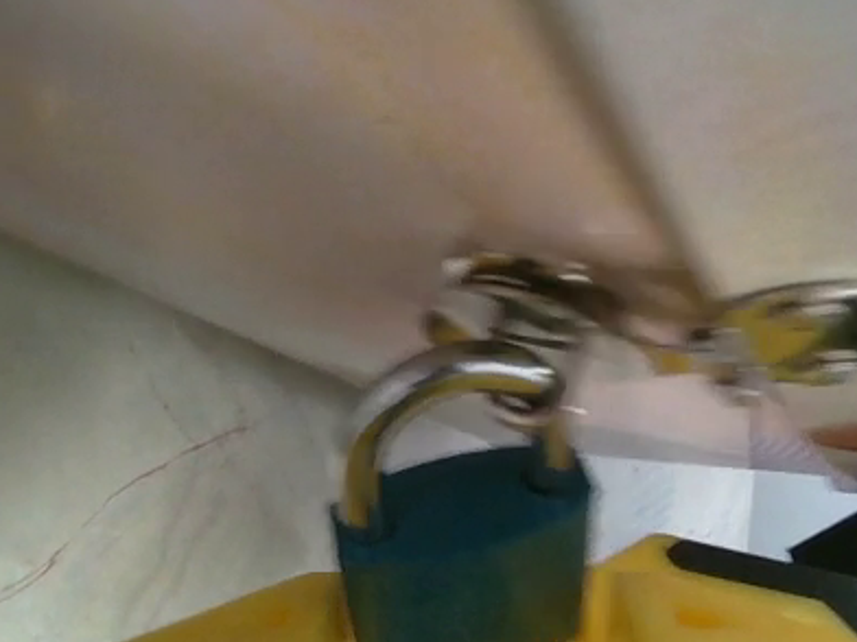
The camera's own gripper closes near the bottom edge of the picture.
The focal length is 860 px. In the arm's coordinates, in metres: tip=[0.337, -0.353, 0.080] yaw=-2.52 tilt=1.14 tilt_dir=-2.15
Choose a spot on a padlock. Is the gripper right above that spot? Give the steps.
Padlock: pixel (455, 566)
Where the gripper would land: (106, 529)
Offset right in the image ~ -0.010 m (measured parallel to the ground, though from here the point appears right of the landing spot)
Offset up in the image ~ 0.010 m (measured parallel to the ground, though from here the point appears below the landing spot)
Image right, in the arm's axes = (cos(yaw), sin(yaw)) = (cos(-2.52), sin(-2.52)) = (-0.813, -0.582)
Image up, in the arm's axes = (-sin(yaw), cos(yaw)) = (0.582, -0.813)
Move = offset right * image right + offset up * image up = -0.010 * (-0.813, -0.582) + 0.010 * (0.582, -0.813) = (0.014, -0.002) m
New position = tip + move = (0.337, -0.353) + (0.014, -0.002) = (0.351, -0.355) m
Distance to move = sqrt(0.014**2 + (-0.002)**2) = 0.014 m
Lined up (within 0.02 m)? 0.014 < 0.02, so yes
